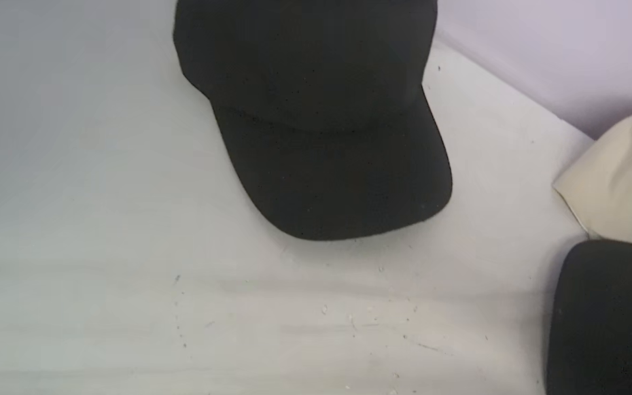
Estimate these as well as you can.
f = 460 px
What's the z-distance of pixel (75, 160) from the camera?
[A] 31.6 cm
[B] 20.5 cm
Answer:
[A] 31.6 cm
Give the depth of pixel (277, 272) relative to the camera.
[A] 96.6 cm
[B] 31.4 cm
[C] 55.1 cm
Answer:
[B] 31.4 cm
Give the depth of pixel (532, 355) relative to the camera.
[A] 12.1 cm
[B] 33.3 cm
[C] 20.1 cm
Answer:
[B] 33.3 cm
